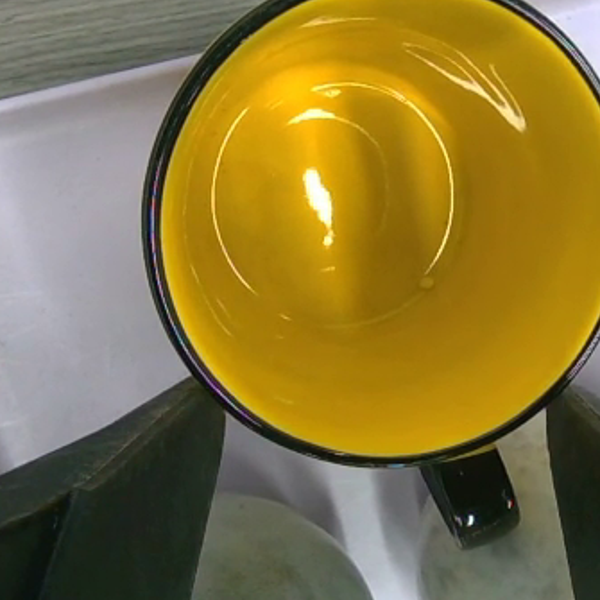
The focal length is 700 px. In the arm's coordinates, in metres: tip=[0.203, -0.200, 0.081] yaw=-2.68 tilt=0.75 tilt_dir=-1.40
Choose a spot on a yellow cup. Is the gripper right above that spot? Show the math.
Yellow cup: at (389, 183)
Spot straight below the gripper: (382, 392)
Error right in the image ≈ 0.011 m
Error up in the image ≈ 0.045 m
Image right, in the arm's axes = (cos(yaw), sin(yaw)) = (cos(-2.68), sin(-2.68)) = (-0.895, -0.445)
Image up, in the arm's axes = (-sin(yaw), cos(yaw)) = (0.445, -0.895)
Move = error right × image right + error up × image up = 0.011 × (-0.895, -0.445) + 0.045 × (0.445, -0.895) = (0.010, -0.045) m
New position = tip + move = (0.203, -0.200) + (0.010, -0.045) = (0.213, -0.245) m
Length of the move = √(0.010² + (-0.045)²) = 0.046 m
Lined up (within 0.02 m)? 0.046 ≥ 0.02, so no
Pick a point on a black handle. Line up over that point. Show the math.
Black handle: at (470, 488)
Spot straight below the gripper: (382, 392)
Error right in the image ≈ 0.017 m
Error up in the image ≈ -0.018 m
Image right, in the arm's axes = (cos(yaw), sin(yaw)) = (cos(-2.68), sin(-2.68)) = (-0.895, -0.445)
Image up, in the arm's axes = (-sin(yaw), cos(yaw)) = (0.445, -0.895)
Move = error right × image right + error up × image up = 0.017 × (-0.895, -0.445) + (-0.018) × (0.445, -0.895) = (-0.023, 0.009) m
New position = tip + move = (0.203, -0.200) + (-0.023, 0.009) = (0.180, -0.191) m
Length of the move = √((-0.023)² + 0.009²) = 0.025 m
Lined up before the move (within 0.02 m)? 0.025 ≥ 0.02, so no
